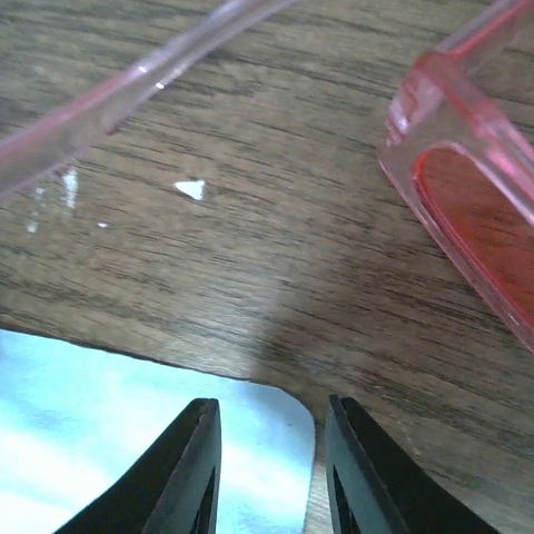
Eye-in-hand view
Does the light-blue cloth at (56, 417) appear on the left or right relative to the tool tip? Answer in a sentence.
To reach the light-blue cloth, the hand has to go left.
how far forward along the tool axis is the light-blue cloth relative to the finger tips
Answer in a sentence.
In the pointing direction, the distance still to close between the jaws and the light-blue cloth is 2.4 cm.
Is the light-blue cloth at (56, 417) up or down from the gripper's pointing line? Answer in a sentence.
For pointing at the light-blue cloth at (56, 417), the required vertical shift in the end effector's frame is down.
